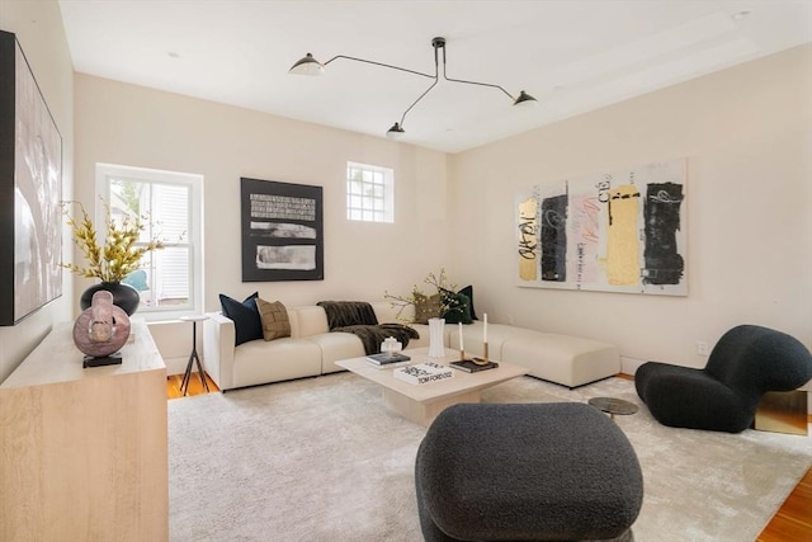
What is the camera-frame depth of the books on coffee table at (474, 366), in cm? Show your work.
Edge pixels: (450, 366), (498, 366)
Physical size across the line of sight ≈ 37.6 cm
Size in pixels = 498 - 450 = 48 px
Focal length ≈ 400 px
Depth = focal length · physical size / size in pixels = 400 · 37.6 / 48 = 313.3 cm
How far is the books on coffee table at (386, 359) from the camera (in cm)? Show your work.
Edge pixels: (370, 360), (407, 355)
Physical size across the line of sight ≈ 31.1 cm
Size in pixels = √((407 - 370)² + (360 - 355)²) = 37 px
Depth = focal length · physical size / size in pixels = 400 · 31.1 / 37 = 336.2 cm
